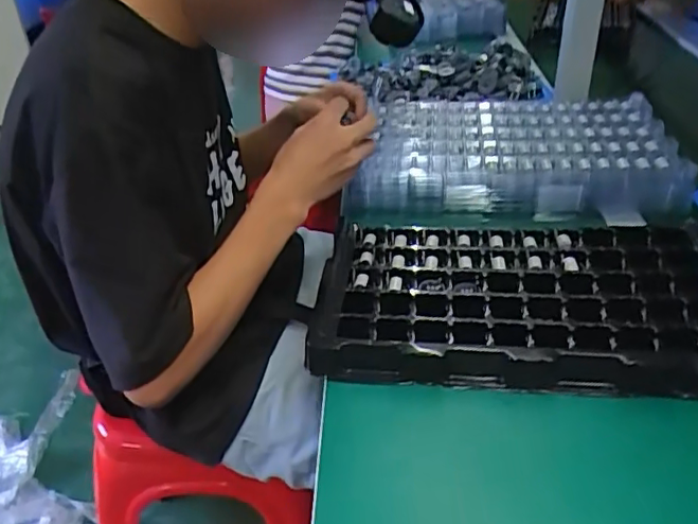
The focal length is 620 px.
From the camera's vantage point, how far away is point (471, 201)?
2.334 ft

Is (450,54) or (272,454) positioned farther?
(450,54)

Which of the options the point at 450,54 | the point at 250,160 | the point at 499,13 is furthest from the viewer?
the point at 499,13

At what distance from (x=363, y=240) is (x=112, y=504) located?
0.524 m

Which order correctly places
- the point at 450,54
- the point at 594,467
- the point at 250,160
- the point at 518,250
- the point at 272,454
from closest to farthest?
the point at 594,467 < the point at 518,250 < the point at 272,454 < the point at 250,160 < the point at 450,54

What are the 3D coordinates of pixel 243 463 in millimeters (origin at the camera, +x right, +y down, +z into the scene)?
(-123, 234, 720)

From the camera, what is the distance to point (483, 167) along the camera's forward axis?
71.4cm

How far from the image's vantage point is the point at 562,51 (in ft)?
2.795

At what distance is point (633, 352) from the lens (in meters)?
0.497

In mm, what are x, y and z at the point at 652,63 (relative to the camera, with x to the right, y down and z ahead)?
(614, -402, 1296)

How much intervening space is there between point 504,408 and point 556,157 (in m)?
0.344

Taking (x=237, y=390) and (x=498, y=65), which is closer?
(x=237, y=390)

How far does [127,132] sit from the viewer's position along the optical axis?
52.9cm

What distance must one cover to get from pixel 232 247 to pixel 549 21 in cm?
100.0

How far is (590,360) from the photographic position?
1.622 ft

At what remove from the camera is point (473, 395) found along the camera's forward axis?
0.503 m

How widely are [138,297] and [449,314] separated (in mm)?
266

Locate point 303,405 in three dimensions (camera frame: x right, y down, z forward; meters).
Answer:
(-0.051, 0.159, 0.689)

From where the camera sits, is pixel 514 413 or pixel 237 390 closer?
pixel 514 413

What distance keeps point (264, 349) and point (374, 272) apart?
0.597 feet

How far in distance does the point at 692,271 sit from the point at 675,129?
0.977m

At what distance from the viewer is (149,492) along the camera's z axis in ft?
2.680

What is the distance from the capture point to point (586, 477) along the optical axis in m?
0.429
